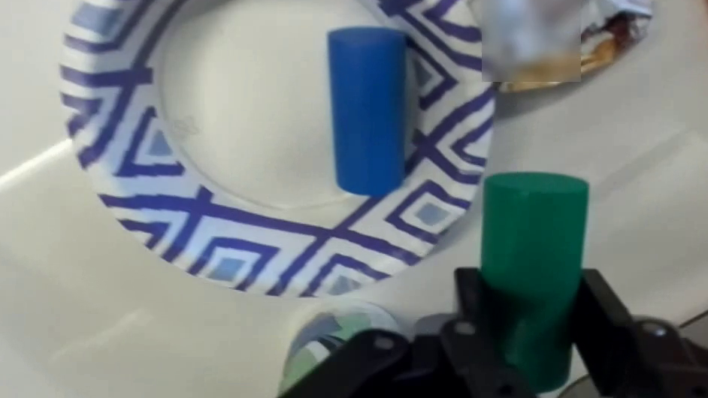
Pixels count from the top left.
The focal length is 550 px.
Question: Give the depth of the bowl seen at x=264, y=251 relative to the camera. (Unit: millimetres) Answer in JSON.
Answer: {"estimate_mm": 236}

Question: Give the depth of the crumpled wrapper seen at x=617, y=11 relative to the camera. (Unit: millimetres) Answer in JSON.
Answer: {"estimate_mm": 188}

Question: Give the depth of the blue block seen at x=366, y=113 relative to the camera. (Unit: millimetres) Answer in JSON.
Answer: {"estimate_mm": 209}

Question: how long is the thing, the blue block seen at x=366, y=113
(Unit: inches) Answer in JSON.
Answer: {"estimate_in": 2.5}

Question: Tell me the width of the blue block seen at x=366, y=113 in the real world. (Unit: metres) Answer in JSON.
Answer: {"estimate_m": 0.028}

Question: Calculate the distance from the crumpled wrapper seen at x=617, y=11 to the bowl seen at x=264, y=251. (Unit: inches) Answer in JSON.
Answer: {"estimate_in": 6.5}

